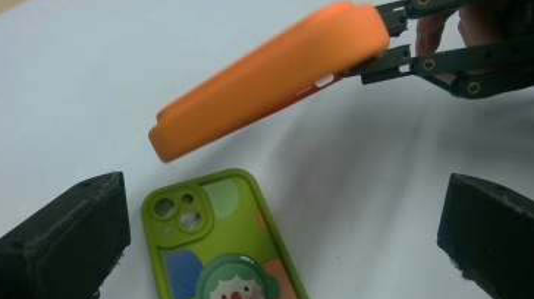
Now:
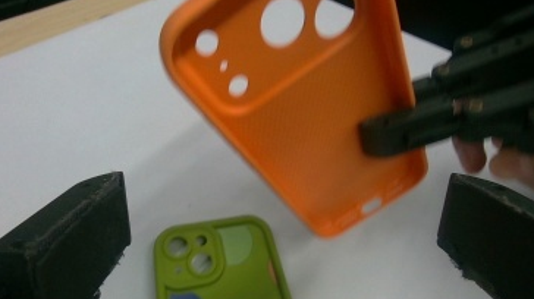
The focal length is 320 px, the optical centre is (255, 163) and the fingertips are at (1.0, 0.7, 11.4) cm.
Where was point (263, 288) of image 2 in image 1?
[254, 235]
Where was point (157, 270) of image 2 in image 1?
[148, 232]
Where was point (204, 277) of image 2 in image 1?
[195, 233]
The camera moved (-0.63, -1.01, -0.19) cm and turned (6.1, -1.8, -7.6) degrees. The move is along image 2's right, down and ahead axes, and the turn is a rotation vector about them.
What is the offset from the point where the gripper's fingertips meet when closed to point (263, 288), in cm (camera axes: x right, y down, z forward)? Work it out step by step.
Match in image 1: (254, 235)
Lens distortion: small
Without the rotation = (254, 235) rotated by (-6.1, 1.8, 7.6) degrees = (252, 272)
Shift in y = 272 - 288 = -16 px
Pixels from centre = 272 - 163 = 109 px
Depth = (focal length * move down - pixels from centre * move ahead) / shift = (320 * (-1.01) - 109 * (-0.19)) / (-16) = (-323.2 - (-20.71)) / (-16) = -302.49 / (-16) = 18.9 cm
Right of the camera = (x - centre x) * depth / focal length = (263 - 255) * 18.9 / 320 = 0.5 cm
Down from the camera = (y - centre y) * depth / focal length = (288 - 163) * 18.9 / 320 = 7.4 cm
Offset = (right, down, depth) - fingertips = (0.5, 7.4, 18.9) - (1.0, 0.7, 11.4) = (-0.5, 6.7, 7.5) cm
Would the fingertips close on that exact spot? no
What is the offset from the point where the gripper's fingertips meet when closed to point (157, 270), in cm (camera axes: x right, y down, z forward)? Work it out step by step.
Match in image 1: (148, 232)
Lens distortion: small
Without the rotation = (148, 232) rotated by (-6.1, 1.8, 7.6) degrees = (146, 253)
Shift in y = 253 - 270 = -17 px
Pixels from centre = 253 - 163 = 90 px
Depth = (focal length * move down - pixels from centre * move ahead) / shift = (320 * (-1.01) - 90 * (-0.19)) / (-17) = (-323.2 - (-17.1)) / (-17) = -306.1 / (-17) = 18.0 cm
Right of the camera = (x - centre x) * depth / focal length = (157 - 255) * 18.0 / 320 = -5.5 cm
Down from the camera = (y - centre y) * depth / focal length = (270 - 163) * 18.0 / 320 = 6.0 cm
Offset = (right, down, depth) - fingertips = (-5.5, 6.0, 18.0) - (1.0, 0.7, 11.4) = (-6.5, 5.3, 6.6) cm
Would the fingertips close on that exact spot? no
